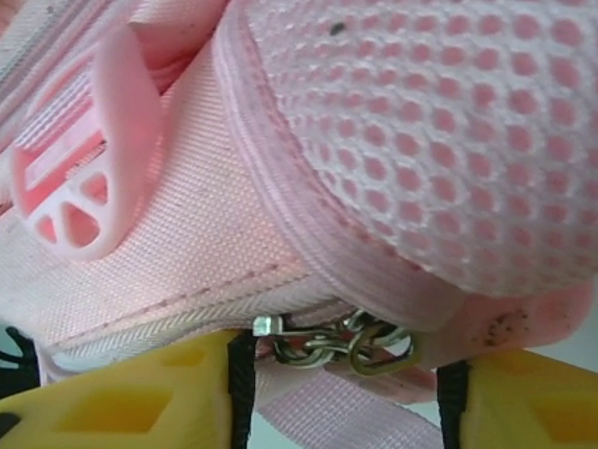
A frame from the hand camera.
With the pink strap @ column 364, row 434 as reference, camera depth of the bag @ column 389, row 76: closer.
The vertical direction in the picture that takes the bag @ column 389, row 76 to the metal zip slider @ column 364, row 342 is down.
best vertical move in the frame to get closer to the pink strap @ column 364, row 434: down
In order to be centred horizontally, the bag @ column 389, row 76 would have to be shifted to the left.
